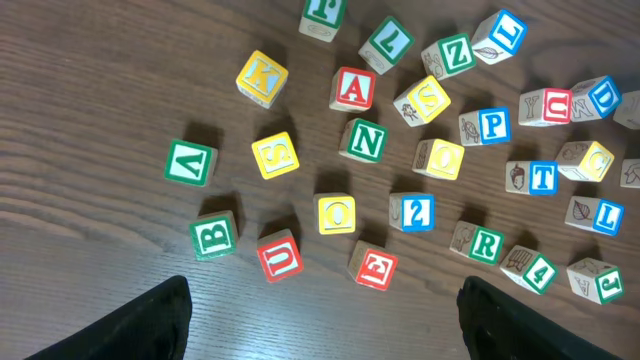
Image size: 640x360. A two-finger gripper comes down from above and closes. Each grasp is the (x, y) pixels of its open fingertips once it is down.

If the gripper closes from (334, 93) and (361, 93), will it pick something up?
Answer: No

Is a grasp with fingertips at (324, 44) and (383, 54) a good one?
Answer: No

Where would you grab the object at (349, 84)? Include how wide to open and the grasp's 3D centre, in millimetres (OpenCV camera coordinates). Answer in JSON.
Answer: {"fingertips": [[318, 88], [377, 98]], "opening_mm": 53, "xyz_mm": [22, -75, 282]}

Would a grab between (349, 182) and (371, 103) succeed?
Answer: No

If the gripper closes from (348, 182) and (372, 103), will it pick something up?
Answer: No

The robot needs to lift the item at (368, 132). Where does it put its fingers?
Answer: [[330, 133], [386, 151]]

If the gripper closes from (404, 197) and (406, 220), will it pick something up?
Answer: No

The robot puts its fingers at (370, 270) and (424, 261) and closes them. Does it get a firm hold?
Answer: No

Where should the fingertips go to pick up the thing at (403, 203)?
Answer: [[401, 180], [409, 237]]

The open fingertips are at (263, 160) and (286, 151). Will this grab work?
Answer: No

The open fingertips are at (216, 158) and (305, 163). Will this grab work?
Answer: No

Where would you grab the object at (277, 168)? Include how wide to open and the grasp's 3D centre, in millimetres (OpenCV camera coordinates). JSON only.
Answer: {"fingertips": [[245, 167], [303, 144]], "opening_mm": 52, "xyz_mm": [-40, -21, 274]}

